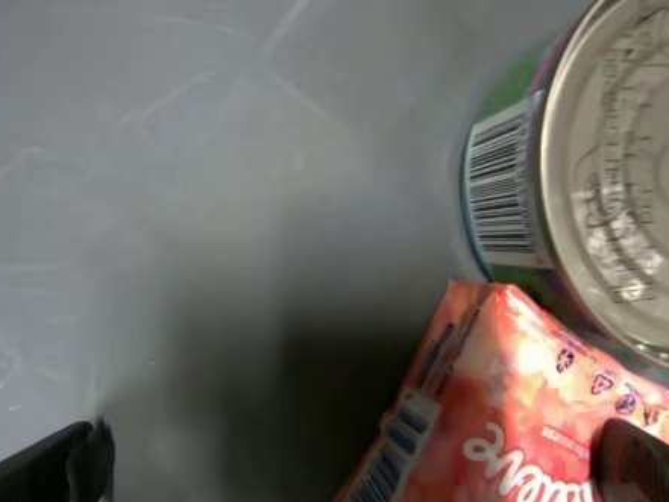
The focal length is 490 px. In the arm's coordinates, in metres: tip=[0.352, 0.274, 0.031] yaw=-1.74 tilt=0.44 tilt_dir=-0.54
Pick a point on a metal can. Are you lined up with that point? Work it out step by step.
Metal can: at (647, 184)
Going straight down, the gripper lands at: (334, 421)
Offset right in the image ≈ 0.050 m
Offset up in the image ≈ 0.050 m
Image right, in the arm's axes = (cos(yaw), sin(yaw)) = (cos(-1.74), sin(-1.74)) = (-0.168, -0.986)
Image up, in the arm's axes = (-sin(yaw), cos(yaw)) = (0.986, -0.168)
Move = offset right · image right + offset up · image up = 0.050 · (-0.168, -0.986) + 0.050 · (0.986, -0.168) = (0.041, -0.058) m
Target = tip + move = (0.352, 0.274) + (0.041, -0.058) = (0.393, 0.216) m
Length of the move = √(0.041² + (-0.058)²) = 0.071 m
Lined up (within 0.02 m)? 0.071 ≥ 0.02, so no
